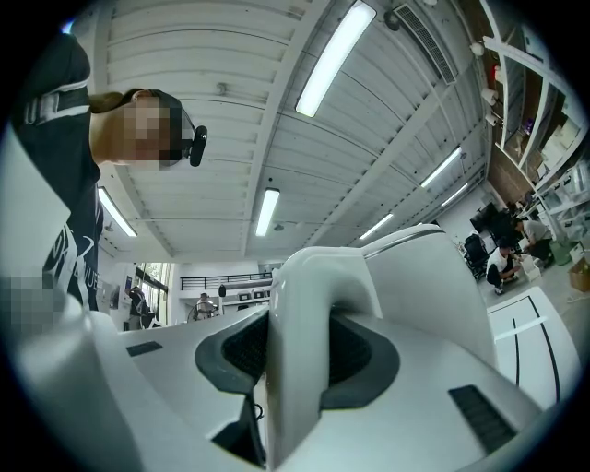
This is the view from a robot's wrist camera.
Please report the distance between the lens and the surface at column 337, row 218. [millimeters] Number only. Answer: 3296
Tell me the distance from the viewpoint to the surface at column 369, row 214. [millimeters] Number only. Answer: 3698
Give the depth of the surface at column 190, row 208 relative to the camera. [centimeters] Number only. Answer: 217.3
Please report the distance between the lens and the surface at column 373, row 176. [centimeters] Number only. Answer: 229.3
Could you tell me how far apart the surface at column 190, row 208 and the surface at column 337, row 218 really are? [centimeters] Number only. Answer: 316.2
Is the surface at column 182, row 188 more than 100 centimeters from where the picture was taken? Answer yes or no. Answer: yes
